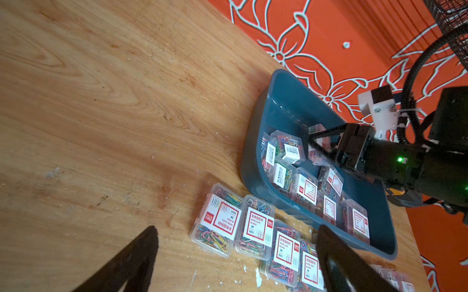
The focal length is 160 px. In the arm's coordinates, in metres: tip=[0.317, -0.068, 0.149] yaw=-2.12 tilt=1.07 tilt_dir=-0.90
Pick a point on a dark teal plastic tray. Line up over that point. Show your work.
Dark teal plastic tray: pixel (290, 108)
Going straight down, the gripper lands at: (177, 235)
Gap right in the image ≈ 0.212 m
Gap up in the image ≈ 0.247 m
Image right, in the arm's axes = (cos(yaw), sin(yaw)) = (cos(-2.12), sin(-2.12)) = (-0.522, -0.853)
Image up, in the arm's axes = (-sin(yaw), cos(yaw)) = (0.853, -0.522)
Move = gap right × image right + gap up × image up = 0.212 × (-0.522, -0.853) + 0.247 × (0.853, -0.522) = (0.100, -0.310) m
Goal = tip + move = (0.317, -0.068) + (0.100, -0.310) = (0.417, -0.378) m
Distance to move = √(0.100² + (-0.310)²) = 0.326 m
Already lined up (within 0.02 m)? 0.326 ≥ 0.02, so no
